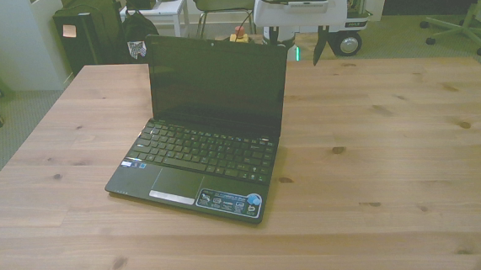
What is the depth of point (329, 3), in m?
0.685
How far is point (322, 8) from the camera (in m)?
0.688
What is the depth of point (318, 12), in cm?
69.1
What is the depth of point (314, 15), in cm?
69.5
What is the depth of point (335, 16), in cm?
69.4
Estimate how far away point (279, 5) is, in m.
0.689
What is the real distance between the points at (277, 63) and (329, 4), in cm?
16.9
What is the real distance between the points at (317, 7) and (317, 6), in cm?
0.3
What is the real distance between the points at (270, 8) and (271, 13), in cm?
1.1
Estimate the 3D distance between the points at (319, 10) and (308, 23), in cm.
3.4
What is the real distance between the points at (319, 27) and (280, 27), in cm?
8.6
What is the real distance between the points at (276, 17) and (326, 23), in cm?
10.8
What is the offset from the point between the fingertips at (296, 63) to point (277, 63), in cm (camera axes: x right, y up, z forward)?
-4.5, -0.1, -1.1
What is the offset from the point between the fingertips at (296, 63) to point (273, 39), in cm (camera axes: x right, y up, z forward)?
-5.8, 5.0, -3.7
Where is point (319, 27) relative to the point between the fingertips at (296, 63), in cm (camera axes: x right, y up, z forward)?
4.1, 7.5, -5.2
